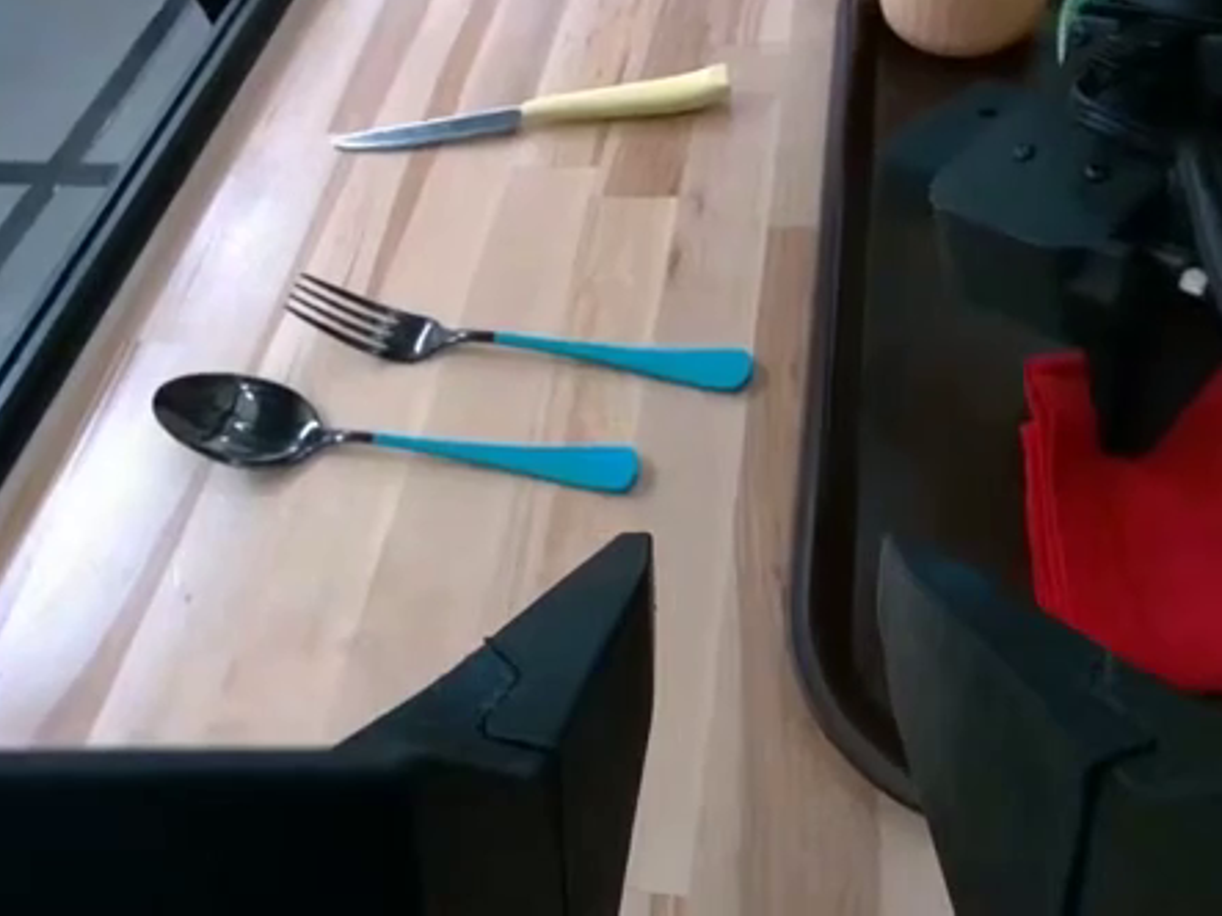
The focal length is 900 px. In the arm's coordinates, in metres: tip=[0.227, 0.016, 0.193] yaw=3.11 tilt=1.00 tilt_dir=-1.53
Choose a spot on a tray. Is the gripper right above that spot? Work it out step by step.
Tray: at (914, 420)
Going straight down, the gripper lands at: (815, 885)
Offset right in the picture ≈ 0.050 m
Offset up in the picture ≈ 0.157 m
Picture right, in the arm's axes = (cos(yaw), sin(yaw)) = (cos(3.11), sin(3.11)) = (-1.000, 0.032)
Picture up, in the arm's axes = (-sin(yaw), cos(yaw)) = (-0.032, -1.000)
Move = offset right × picture right + offset up × picture up = 0.050 × (-1.000, 0.032) + 0.157 × (-0.032, -1.000) = (-0.055, -0.155) m
Target = tip + move = (0.227, 0.016) + (-0.055, -0.155) = (0.172, -0.139) m
Length of the move = √((-0.055)² + (-0.155)²) = 0.164 m
Lined up (within 0.02 m)? 0.164 ≥ 0.02, so no
